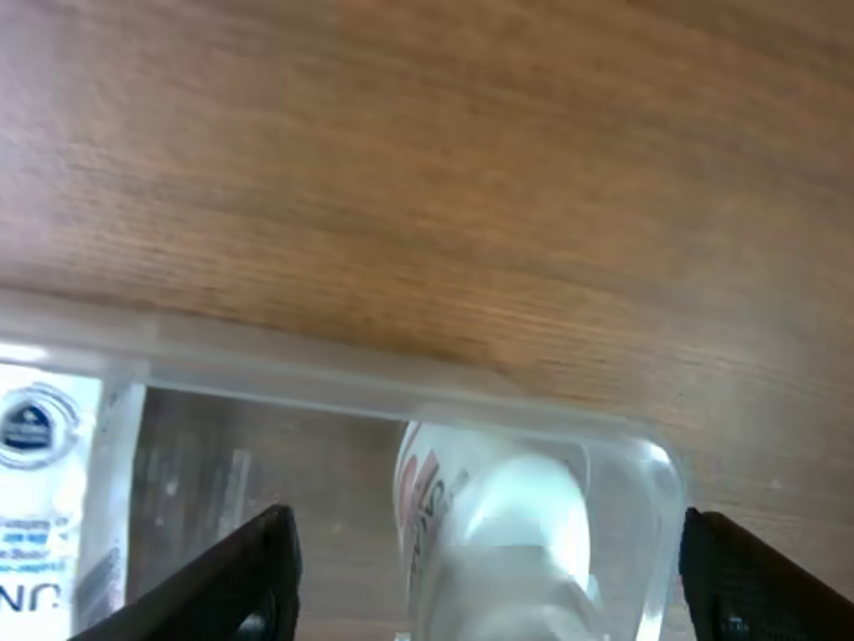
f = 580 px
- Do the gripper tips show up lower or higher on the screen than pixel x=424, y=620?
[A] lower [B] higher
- B
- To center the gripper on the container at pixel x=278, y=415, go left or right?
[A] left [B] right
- A
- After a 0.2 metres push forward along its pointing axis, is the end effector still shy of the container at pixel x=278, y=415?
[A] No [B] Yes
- A
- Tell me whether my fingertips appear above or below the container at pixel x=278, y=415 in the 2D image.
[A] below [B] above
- A
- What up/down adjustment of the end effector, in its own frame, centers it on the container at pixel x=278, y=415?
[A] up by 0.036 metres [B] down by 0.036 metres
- B
